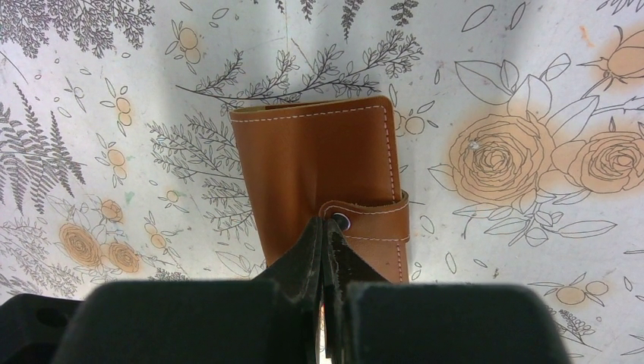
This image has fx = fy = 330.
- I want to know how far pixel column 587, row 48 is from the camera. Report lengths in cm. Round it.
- 12 centimetres.
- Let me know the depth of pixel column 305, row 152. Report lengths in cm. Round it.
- 14 centimetres.
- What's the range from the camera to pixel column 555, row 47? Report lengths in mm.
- 118 millimetres.
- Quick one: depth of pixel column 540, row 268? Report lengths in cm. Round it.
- 15 centimetres.
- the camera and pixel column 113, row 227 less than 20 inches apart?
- Yes.
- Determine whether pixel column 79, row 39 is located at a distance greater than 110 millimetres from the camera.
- Yes.
